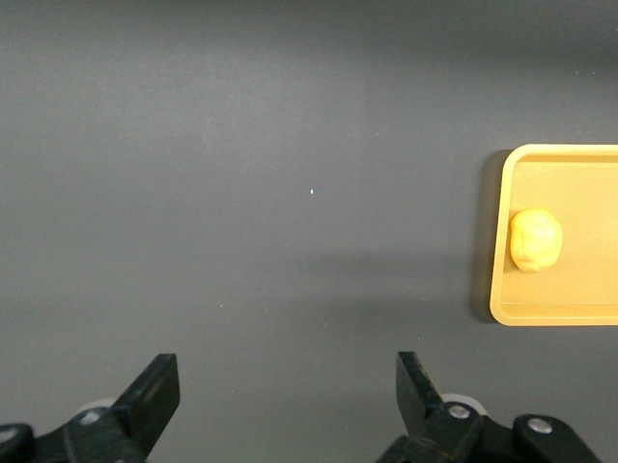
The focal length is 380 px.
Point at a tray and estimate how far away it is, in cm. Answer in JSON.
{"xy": [570, 180], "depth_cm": 54.1}
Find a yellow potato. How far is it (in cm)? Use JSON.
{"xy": [535, 229], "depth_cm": 50.3}
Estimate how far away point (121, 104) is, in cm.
51.3
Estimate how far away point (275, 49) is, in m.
0.505
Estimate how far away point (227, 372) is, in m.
0.589
